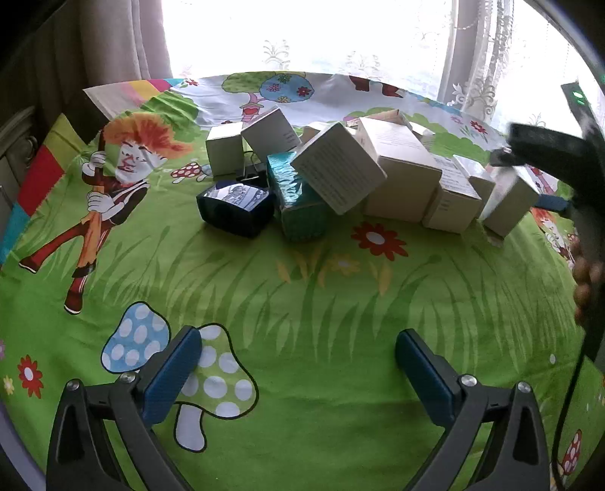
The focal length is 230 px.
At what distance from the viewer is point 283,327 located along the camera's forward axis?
0.389 ft

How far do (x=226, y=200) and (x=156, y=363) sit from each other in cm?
10.8

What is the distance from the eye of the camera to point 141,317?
0.118 metres

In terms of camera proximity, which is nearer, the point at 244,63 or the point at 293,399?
the point at 293,399

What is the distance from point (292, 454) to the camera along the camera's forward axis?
7.8cm

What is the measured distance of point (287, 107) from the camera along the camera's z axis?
0.339 metres

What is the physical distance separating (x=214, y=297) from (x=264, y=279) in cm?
3.2

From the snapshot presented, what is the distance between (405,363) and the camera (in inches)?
3.78

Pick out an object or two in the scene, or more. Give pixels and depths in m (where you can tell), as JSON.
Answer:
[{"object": "dark blue box", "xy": [236, 210], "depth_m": 0.144}, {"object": "black binder clip", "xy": [251, 170], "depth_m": 0.184}, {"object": "teal box", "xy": [298, 196], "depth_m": 0.136}, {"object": "cartoon-print cloth", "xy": [302, 295], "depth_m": 0.131}, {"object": "tilted white box", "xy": [336, 166], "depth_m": 0.116}, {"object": "bright window", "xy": [302, 34]}]

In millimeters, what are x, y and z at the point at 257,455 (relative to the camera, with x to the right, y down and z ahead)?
(-19, 88, 77)

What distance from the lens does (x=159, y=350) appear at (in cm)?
10.6

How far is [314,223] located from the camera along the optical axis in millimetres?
146

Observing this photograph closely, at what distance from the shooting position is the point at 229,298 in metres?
0.129

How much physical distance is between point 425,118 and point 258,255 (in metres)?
0.397

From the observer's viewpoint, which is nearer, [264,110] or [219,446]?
[219,446]

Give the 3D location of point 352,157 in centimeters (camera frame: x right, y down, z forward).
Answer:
(2.8, -5.4, 11.3)

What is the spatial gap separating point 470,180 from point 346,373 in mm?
183

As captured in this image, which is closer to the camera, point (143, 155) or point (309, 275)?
point (309, 275)
